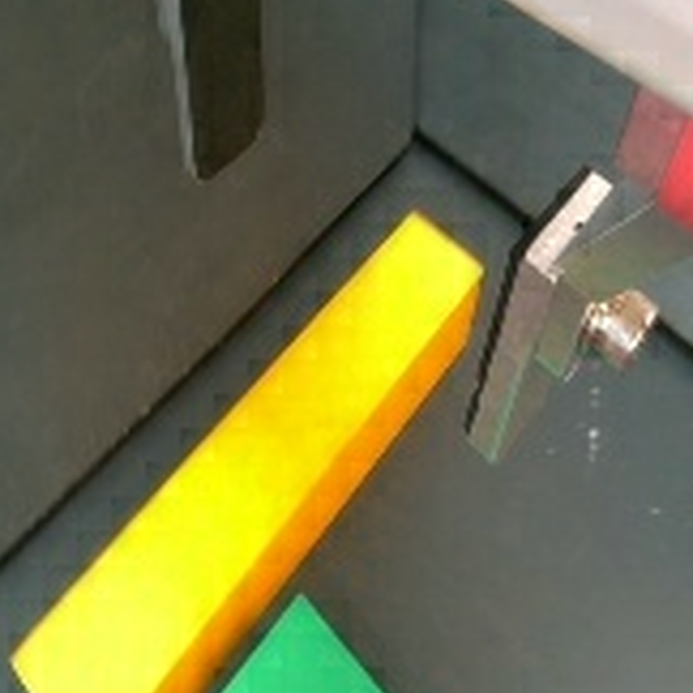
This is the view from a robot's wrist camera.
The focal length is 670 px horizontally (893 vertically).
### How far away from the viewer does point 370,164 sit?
33.9 centimetres

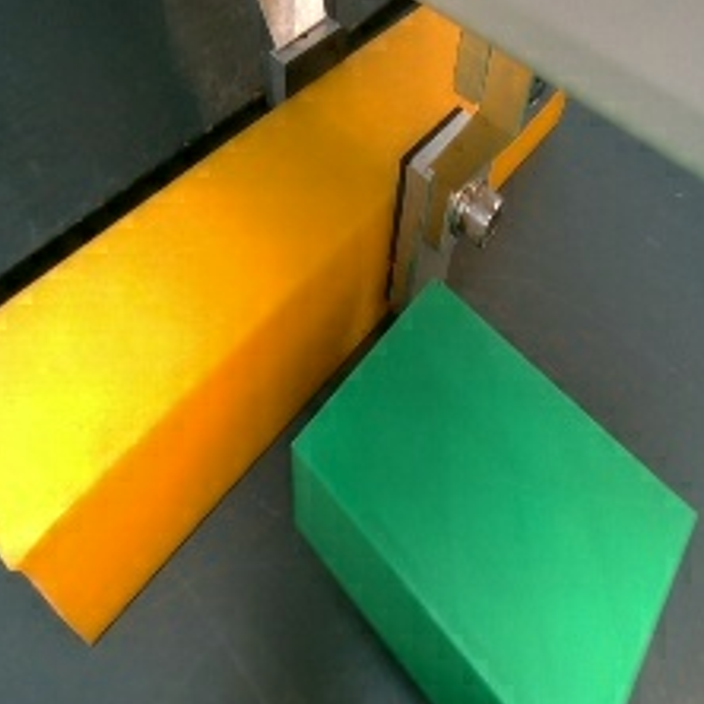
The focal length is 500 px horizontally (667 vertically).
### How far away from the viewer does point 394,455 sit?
9.3 centimetres

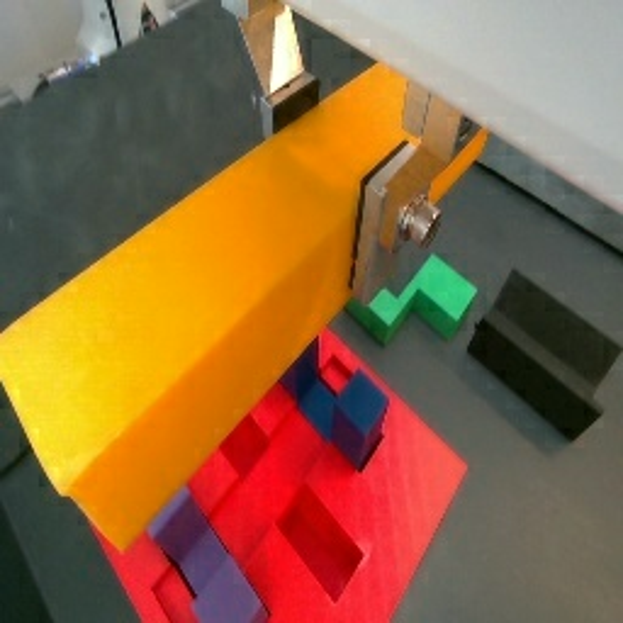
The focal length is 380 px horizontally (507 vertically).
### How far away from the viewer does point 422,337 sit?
43.6 centimetres

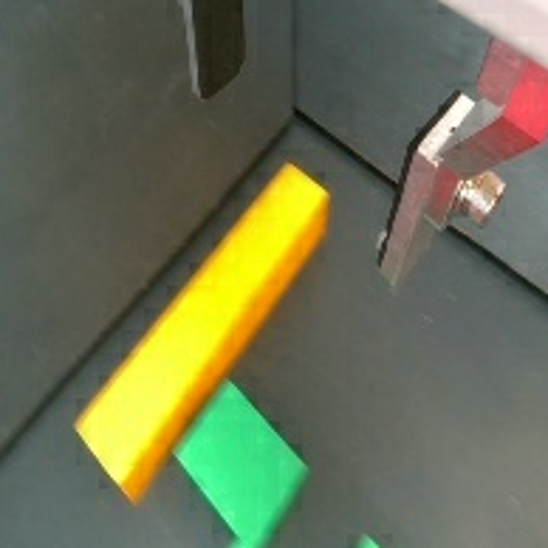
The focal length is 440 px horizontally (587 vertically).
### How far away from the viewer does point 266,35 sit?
37.5 centimetres

